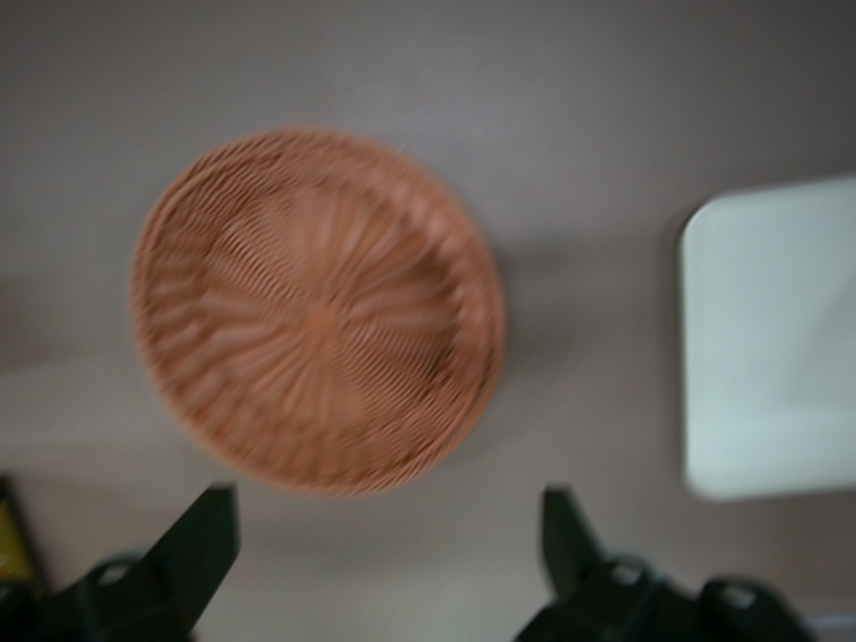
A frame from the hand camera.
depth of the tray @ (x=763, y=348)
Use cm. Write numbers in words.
Forty-three centimetres.
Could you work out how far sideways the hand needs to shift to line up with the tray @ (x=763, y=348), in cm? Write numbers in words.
Right: twenty-nine centimetres.
